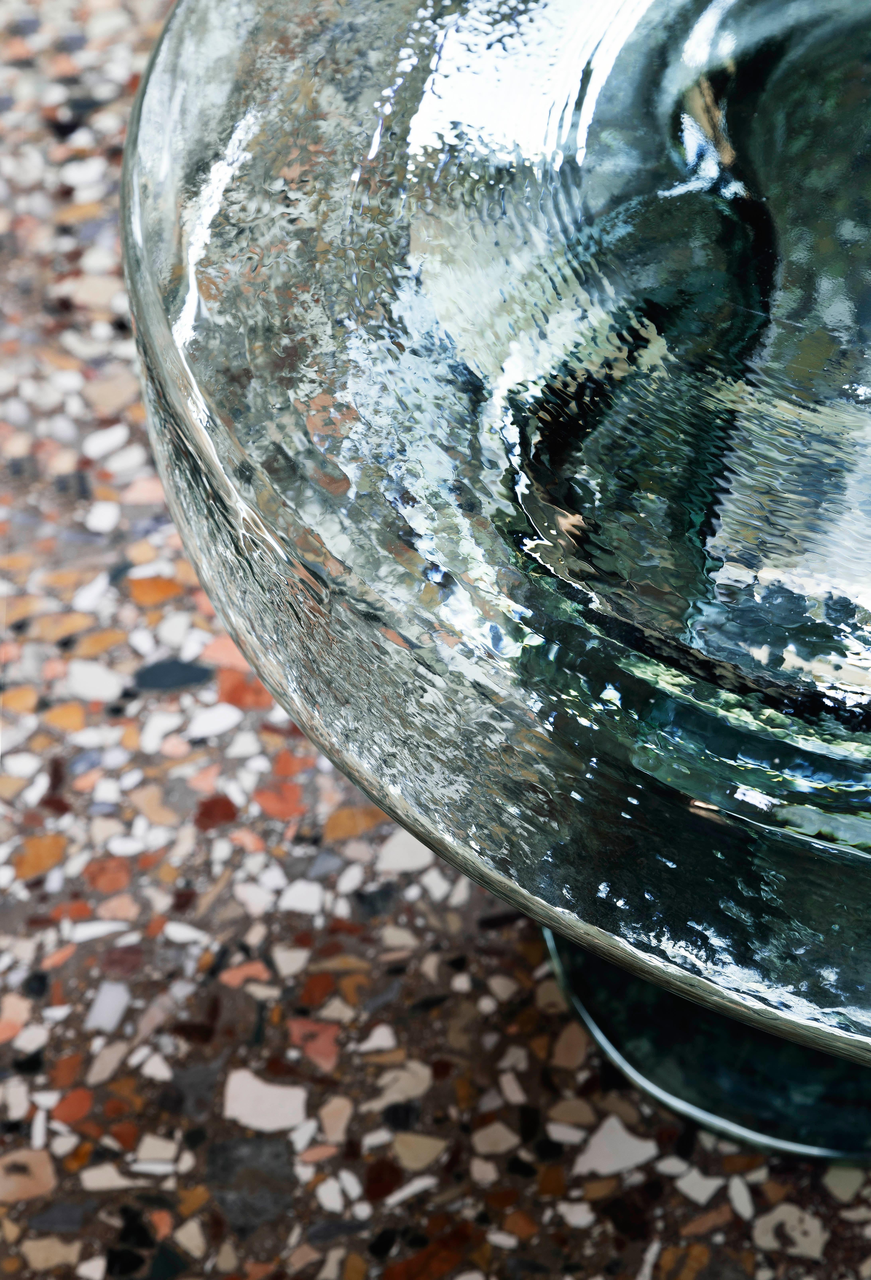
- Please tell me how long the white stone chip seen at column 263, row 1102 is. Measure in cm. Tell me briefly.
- Approximately 2.1 centimeters.
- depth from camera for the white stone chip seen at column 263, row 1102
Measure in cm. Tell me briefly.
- The camera is 48.7 centimeters from the white stone chip seen at column 263, row 1102.
